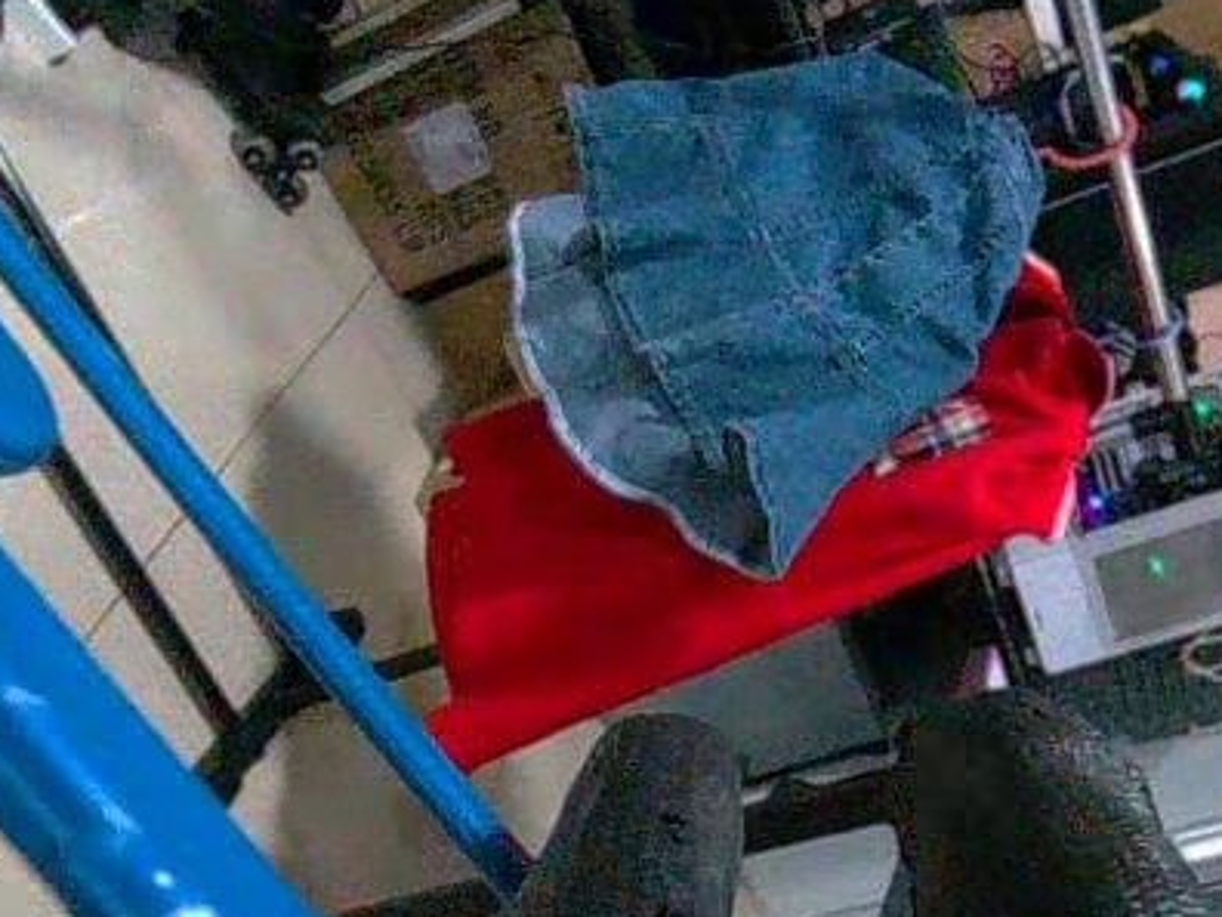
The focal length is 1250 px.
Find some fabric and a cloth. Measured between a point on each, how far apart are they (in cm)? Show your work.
Fabric: at (578, 606), depth ≈ 94.6 cm
Cloth: at (776, 273), depth ≈ 90.0 cm
Offset across the image ≈ 28.2 cm
Depth offset = 94.6 − 90.0 = 4.6 cm
Distance = √(offset across the image² + depth offset²) = √(28.2² + 4.6²) = 28.6 cm
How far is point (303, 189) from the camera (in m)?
1.43
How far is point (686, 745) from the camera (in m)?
0.09
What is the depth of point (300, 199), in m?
1.44
